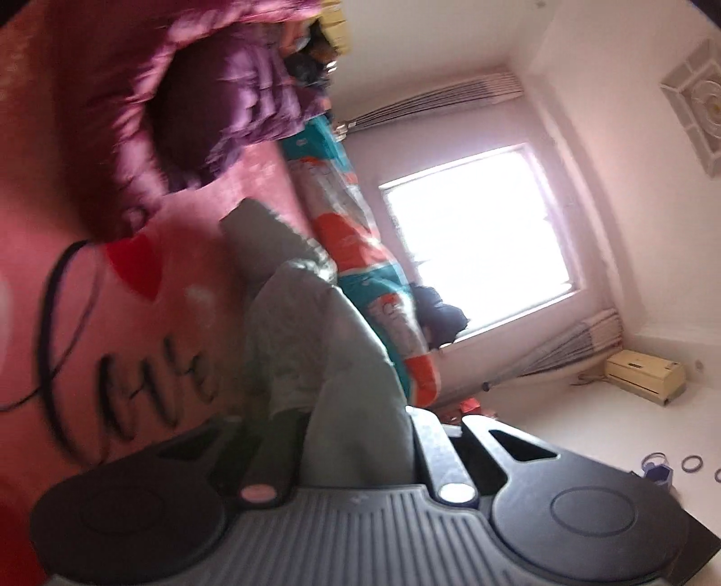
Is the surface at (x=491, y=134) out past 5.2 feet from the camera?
Yes.

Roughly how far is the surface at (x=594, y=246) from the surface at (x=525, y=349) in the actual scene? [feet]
3.9 feet.

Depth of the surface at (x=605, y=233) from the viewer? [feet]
7.5 feet.

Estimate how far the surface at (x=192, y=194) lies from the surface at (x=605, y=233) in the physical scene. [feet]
10.2 feet.

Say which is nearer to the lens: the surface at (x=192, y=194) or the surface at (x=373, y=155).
The surface at (x=192, y=194).

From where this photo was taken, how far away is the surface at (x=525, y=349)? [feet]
8.4 feet.

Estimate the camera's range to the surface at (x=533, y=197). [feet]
8.6 feet.

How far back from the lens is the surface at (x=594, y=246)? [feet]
8.1 feet.

